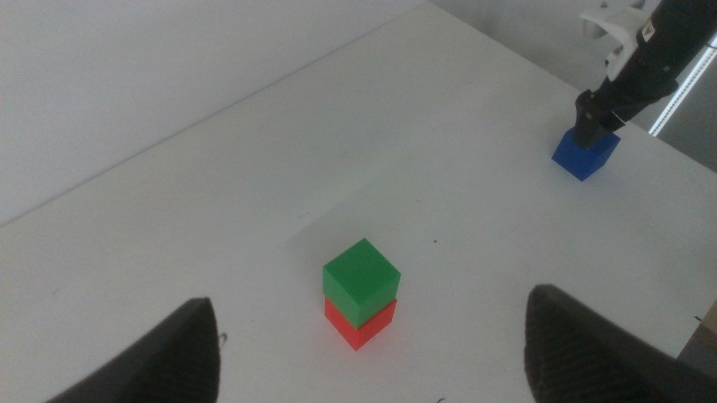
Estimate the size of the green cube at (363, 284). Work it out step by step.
Actual span: about 6.1 cm
Edges: (338, 256), (383, 307)
Span in the image = sqrt((383 - 338)^2 + (307 - 256)^2) = 68 px
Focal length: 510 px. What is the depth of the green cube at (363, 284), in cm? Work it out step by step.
Distance = focal length * actual span / span in the image = 510 * 6.1 / 68 = 45.8 cm
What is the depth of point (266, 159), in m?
0.678
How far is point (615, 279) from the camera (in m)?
0.568
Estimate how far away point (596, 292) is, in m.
0.558
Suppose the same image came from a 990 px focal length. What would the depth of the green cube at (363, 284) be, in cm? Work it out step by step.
Distance = focal length * actual span / span in the image = 990 * 6.1 / 68 = 88.8 cm
